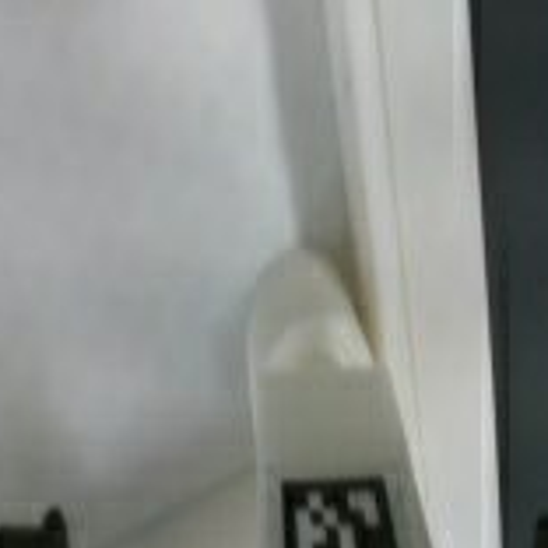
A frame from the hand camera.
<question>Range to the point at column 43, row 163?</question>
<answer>0.148 m, roughly.</answer>
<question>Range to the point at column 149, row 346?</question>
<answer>0.163 m, roughly.</answer>
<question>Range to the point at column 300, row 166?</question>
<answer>0.159 m, roughly.</answer>
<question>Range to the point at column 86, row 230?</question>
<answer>0.153 m, roughly.</answer>
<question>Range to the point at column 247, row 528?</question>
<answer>0.163 m, roughly.</answer>
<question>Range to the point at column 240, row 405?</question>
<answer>0.170 m, roughly.</answer>
